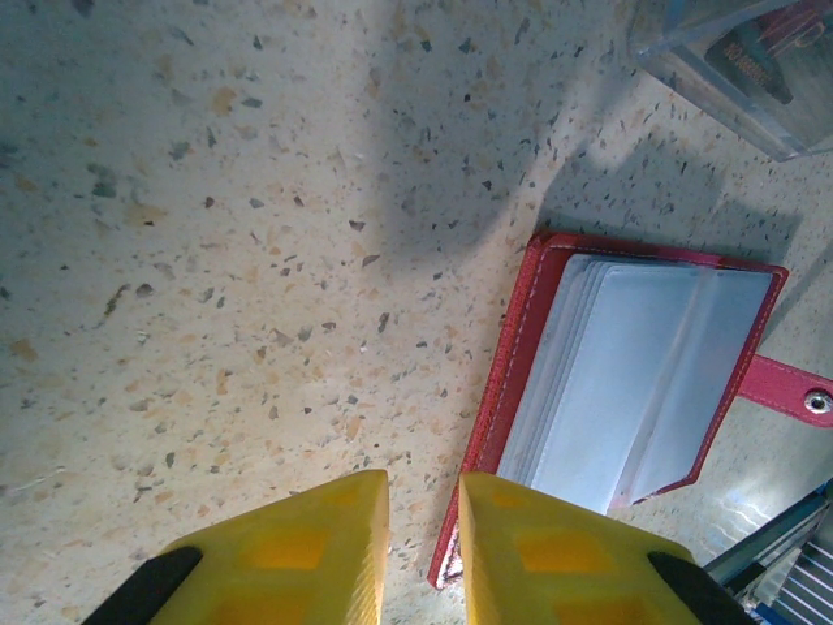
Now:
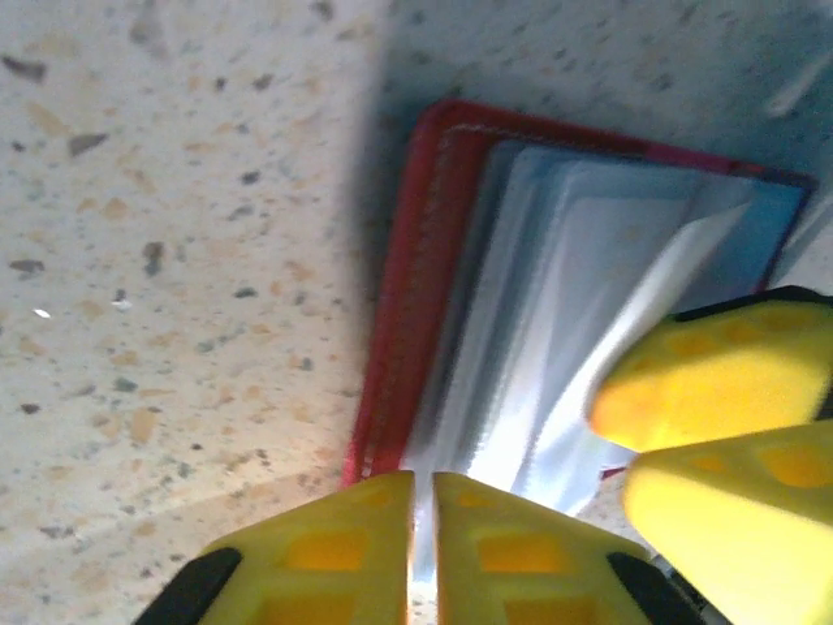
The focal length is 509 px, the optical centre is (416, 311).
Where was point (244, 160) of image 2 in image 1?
[436, 266]
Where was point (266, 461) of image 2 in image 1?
[409, 460]
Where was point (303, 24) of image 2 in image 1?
[476, 193]
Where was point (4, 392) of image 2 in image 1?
[299, 399]
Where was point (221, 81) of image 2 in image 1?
[434, 225]
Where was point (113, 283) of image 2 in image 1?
[362, 336]
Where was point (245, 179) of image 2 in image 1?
[435, 276]
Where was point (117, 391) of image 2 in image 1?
[348, 403]
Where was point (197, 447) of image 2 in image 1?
[376, 445]
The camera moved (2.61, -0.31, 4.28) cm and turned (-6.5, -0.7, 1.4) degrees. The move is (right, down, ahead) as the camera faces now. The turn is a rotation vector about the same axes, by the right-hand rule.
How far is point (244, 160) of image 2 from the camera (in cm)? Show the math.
In image 1: (436, 266)
Lens distortion: small
Corrected for the turn = (436, 266) rotated by (6.5, 0.7, -1.4) degrees = (441, 206)
Parallax in x = 441 - 244 = 197 px
Pixels from centre = 441 - 416 = 25 px
Depth = (focal length × move right - pixels from centre × move ahead) / parallax = (509 × 2.61 - 25 × 4.28) / 197 = (1328.49 - 107) / 197 = 1221.49 / 197 = 6.2 cm
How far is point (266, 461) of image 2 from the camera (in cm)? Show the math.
In image 1: (409, 460)
Lens distortion: small
Corrected for the turn = (409, 460) rotated by (6.5, 0.7, -1.4) degrees = (418, 399)
Parallax in x = 418 - 266 = 152 px
Pixels from centre = 418 - 416 = 2 px
Depth = (focal length × move right - pixels from centre × move ahead) / parallax = (509 × 2.61 - 2 × 4.28) / 152 = (1328.49 - 8.56) / 152 = 1319.93 / 152 = 8.7 cm
